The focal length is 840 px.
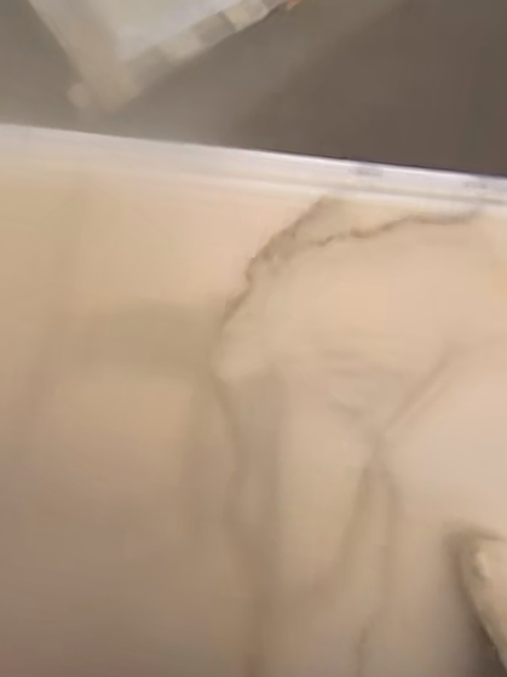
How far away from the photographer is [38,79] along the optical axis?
149.3cm

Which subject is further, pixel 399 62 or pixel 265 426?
pixel 399 62

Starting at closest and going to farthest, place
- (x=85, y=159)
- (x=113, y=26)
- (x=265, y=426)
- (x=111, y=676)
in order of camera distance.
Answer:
1. (x=85, y=159)
2. (x=265, y=426)
3. (x=111, y=676)
4. (x=113, y=26)

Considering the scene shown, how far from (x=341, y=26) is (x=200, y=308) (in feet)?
6.267

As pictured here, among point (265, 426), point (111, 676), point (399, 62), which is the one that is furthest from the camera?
point (399, 62)

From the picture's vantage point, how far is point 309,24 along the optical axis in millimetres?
2079

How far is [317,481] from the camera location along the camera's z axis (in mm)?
380

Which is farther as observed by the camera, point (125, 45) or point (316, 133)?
point (316, 133)

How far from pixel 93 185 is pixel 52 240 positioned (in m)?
0.029

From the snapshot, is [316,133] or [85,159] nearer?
[85,159]

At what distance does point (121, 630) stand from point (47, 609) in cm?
3.6

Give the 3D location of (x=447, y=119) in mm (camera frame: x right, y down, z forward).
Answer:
(496, -567, 2187)

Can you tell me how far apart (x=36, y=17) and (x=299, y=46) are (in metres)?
0.853

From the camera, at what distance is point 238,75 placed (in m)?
2.138

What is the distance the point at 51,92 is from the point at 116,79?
0.451 ft

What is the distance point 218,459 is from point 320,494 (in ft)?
0.153

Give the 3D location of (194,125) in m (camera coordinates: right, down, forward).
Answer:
(-0.156, -0.566, 2.191)

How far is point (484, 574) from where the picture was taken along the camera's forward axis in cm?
38.9

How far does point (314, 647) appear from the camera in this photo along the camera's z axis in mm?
420

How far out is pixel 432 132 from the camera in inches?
87.03

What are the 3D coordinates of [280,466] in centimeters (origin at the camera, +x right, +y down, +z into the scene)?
(1.0, 5.3, 37.7)

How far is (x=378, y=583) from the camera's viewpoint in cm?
40.3

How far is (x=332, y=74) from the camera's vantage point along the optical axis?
2155mm
